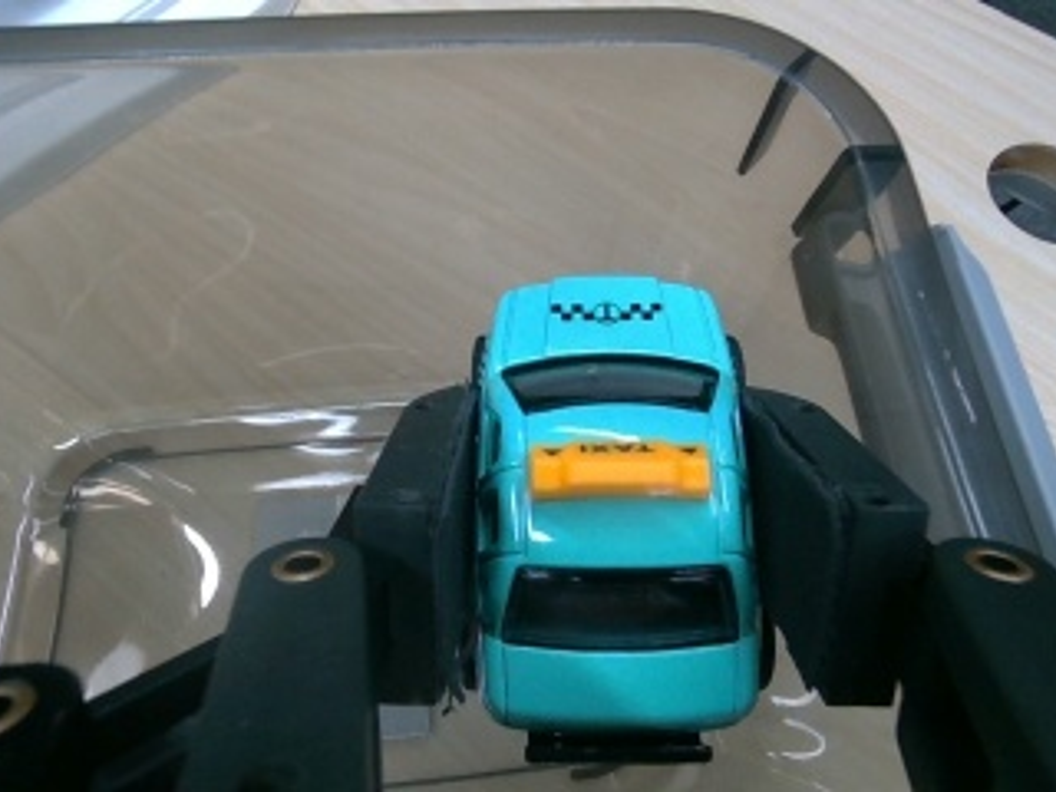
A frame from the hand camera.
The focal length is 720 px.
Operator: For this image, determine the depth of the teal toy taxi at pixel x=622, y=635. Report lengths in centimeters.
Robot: Roughly 8.1 cm from the viewpoint.
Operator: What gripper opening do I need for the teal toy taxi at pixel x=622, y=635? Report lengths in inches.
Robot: Roughly 1.3 in.
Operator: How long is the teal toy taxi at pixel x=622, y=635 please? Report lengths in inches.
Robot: It's about 2.5 in long.
